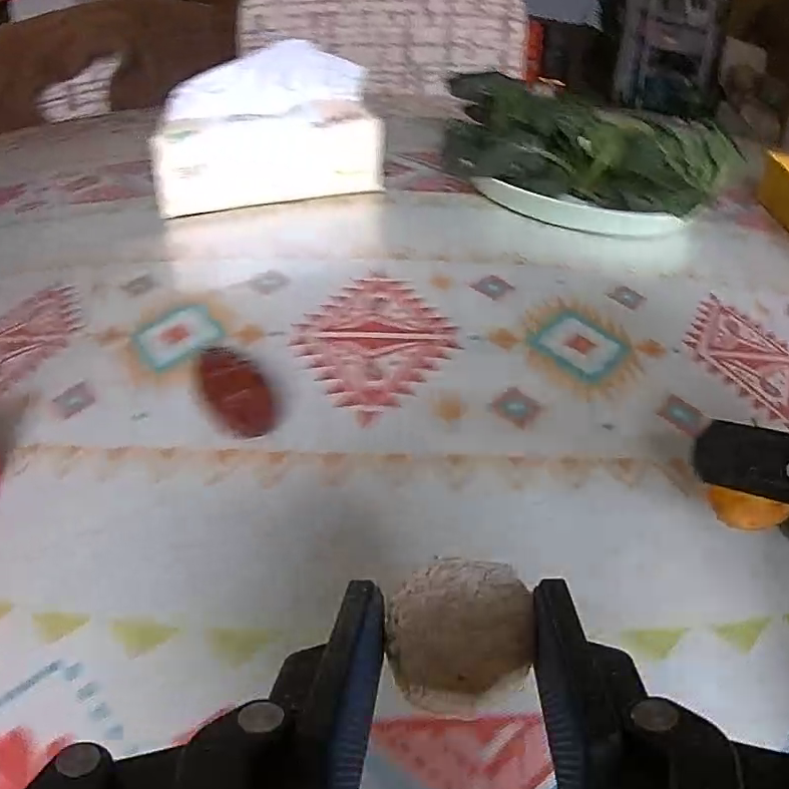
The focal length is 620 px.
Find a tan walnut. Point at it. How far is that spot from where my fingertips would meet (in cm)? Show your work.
Where the fingertips would meet: pixel (456, 598), depth ≈ 13.1 cm
Tan walnut: pixel (458, 640), depth ≈ 10.9 cm
Ahead = object depth - fingertip depth = 10.9 - 13.1 = -2.2 cm
Right of the fingertips ≈ 0.0 cm
Down from the fingertips ≈ 0.2 cm
Straight-line distance = √(ahead² + right² + down²) = √((-2.2)² + 0.0² + 0.2²) = 2.2 cm
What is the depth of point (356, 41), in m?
0.716
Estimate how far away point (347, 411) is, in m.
0.230
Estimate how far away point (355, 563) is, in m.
0.184
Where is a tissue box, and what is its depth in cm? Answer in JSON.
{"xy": [271, 148], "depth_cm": 32.5}
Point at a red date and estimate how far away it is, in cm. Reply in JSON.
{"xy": [236, 391], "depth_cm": 20.4}
